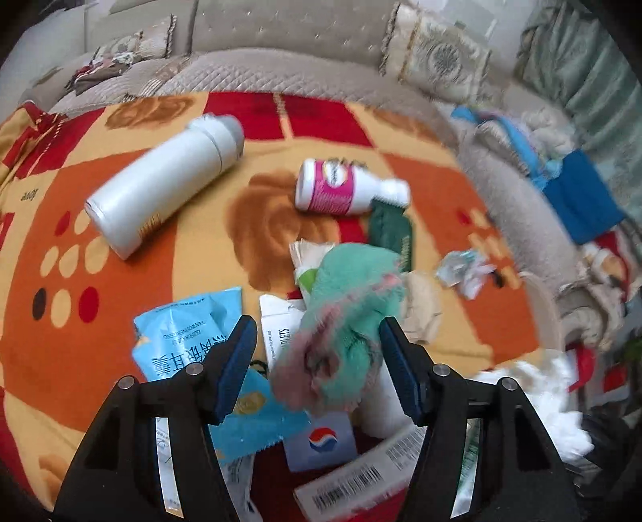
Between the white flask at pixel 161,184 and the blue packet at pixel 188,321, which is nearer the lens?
Should be the blue packet.
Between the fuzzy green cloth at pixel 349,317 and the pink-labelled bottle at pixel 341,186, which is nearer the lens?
Should be the fuzzy green cloth.
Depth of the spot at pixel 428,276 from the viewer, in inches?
Around 9.1 inches.
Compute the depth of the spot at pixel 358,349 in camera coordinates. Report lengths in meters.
Close to 0.099 meters.
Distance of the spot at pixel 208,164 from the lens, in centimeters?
Depth: 19.8 centimeters.
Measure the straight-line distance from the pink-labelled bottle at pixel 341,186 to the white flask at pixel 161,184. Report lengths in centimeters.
Just about 15.4 centimeters.
